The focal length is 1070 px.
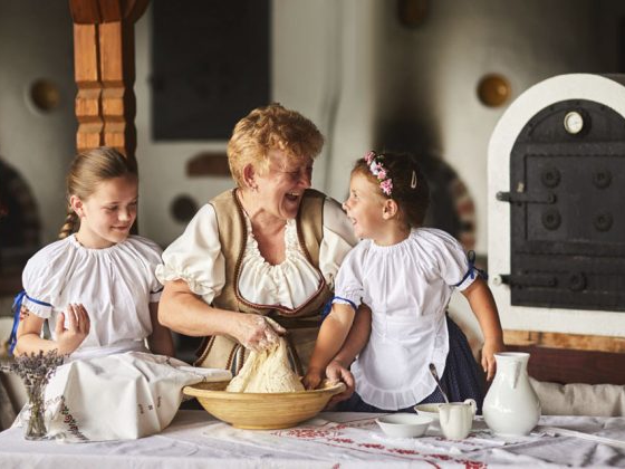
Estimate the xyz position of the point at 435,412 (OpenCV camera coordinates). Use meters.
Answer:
(0.30, 0.44, 2.61)

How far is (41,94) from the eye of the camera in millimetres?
9278

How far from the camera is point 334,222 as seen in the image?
10.1 ft

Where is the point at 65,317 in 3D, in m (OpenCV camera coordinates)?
(-0.65, 0.22, 2.81)

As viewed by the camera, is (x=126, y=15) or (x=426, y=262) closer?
(x=426, y=262)

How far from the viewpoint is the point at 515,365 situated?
246 cm

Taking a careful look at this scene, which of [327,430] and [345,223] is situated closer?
[327,430]

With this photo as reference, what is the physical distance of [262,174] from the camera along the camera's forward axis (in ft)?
9.75

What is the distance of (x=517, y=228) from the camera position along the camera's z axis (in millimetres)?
4969

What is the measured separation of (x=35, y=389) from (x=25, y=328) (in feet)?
1.66

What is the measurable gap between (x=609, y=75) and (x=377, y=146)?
147 inches

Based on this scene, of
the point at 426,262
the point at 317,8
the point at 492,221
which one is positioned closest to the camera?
the point at 426,262

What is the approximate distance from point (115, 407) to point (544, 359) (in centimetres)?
269

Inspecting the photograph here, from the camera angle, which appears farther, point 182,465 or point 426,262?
point 426,262

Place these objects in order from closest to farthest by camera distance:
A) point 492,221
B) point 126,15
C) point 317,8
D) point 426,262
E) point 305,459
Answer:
point 305,459
point 426,262
point 126,15
point 492,221
point 317,8

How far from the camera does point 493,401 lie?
2481 millimetres

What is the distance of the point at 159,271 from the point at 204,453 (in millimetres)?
756

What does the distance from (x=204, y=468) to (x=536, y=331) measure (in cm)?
282

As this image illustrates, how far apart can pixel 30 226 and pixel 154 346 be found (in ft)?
20.8

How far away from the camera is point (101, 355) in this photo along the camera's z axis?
3064 mm

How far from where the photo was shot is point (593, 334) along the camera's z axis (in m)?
4.72

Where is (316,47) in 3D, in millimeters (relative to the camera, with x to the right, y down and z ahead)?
(32, -1530, 8727)

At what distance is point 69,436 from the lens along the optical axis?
2569 millimetres
